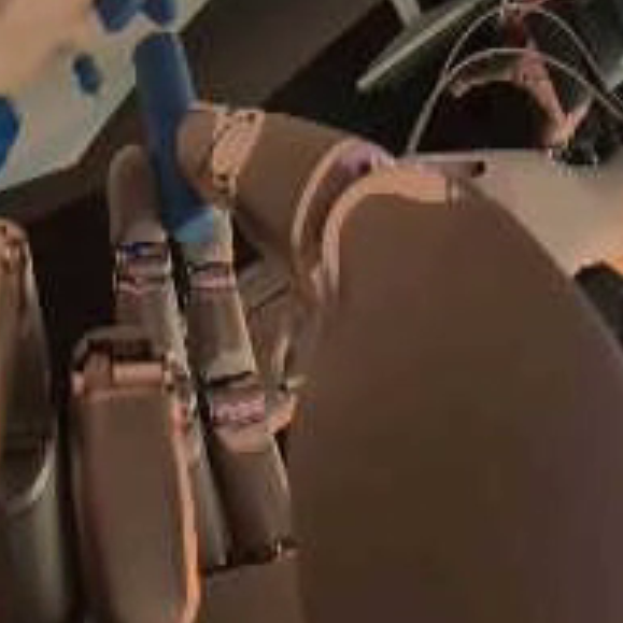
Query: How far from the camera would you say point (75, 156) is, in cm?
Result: 37.7
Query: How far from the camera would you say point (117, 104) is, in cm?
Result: 34.5
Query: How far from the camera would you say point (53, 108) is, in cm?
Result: 26.2
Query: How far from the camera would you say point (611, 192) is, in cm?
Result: 35.8
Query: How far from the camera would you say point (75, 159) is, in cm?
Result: 38.1
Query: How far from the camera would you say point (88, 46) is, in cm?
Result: 22.9
